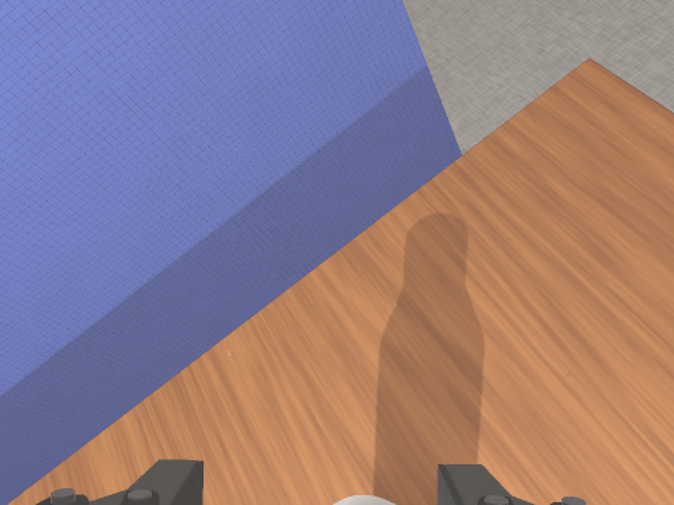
I need to know which of point [652, 41] and point [42, 115] is farther from the camera. Answer: point [652, 41]
Point [172, 420] or point [563, 17], farther from camera? Answer: point [563, 17]
camera to point [242, 24] distance pls
(in cm) A rough figure will do. Answer: 64 cm
Measure the straight-line distance from point [172, 420] to point [563, 17]. (in cm) A rough figure will do. Answer: 136 cm
Estimate the distance between the camera and point [148, 68]. (in cm) A rough figure will do. Answer: 62 cm
Camera distance of point [431, 394]? (in cm) A rough figure will do. Answer: 36 cm
